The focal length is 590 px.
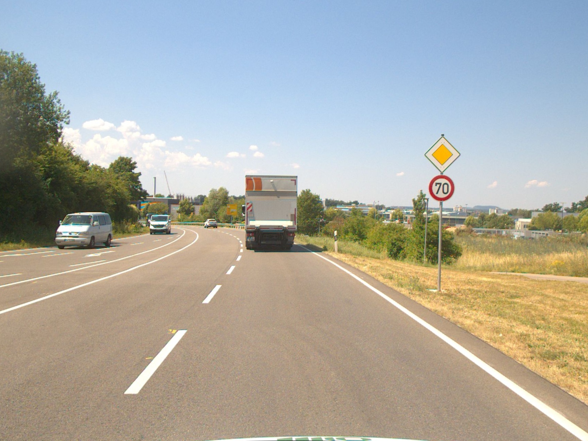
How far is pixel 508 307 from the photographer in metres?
10.8

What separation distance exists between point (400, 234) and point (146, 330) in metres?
50.3

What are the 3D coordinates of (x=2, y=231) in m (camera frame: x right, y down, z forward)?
(-19.76, 0.71, 40.14)

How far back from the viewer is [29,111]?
37231 millimetres

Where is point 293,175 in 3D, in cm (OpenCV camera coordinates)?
(0, -207, 2859)

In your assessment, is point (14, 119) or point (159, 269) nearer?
point (159, 269)

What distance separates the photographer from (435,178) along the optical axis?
13680 mm

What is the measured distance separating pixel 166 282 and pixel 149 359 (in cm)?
797

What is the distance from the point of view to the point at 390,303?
1074 cm

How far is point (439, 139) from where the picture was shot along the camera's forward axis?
13648mm

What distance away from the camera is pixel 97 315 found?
9.30 meters

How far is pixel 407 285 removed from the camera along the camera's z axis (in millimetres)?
13571

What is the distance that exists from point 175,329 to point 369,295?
191 inches

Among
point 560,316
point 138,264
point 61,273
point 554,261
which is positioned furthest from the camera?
point 554,261

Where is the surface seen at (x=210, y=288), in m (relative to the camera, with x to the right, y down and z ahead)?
(-1.82, 1.42, 12.96)

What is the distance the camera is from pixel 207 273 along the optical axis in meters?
16.4

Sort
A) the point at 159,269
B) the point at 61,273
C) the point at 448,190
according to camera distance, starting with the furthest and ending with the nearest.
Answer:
the point at 159,269
the point at 61,273
the point at 448,190

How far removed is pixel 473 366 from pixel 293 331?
2667 mm

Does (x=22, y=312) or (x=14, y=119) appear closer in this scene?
(x=22, y=312)

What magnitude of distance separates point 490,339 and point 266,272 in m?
10.0

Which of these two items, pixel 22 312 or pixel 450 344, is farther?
pixel 22 312

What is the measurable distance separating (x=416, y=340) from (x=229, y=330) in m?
2.47

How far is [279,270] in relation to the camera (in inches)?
698
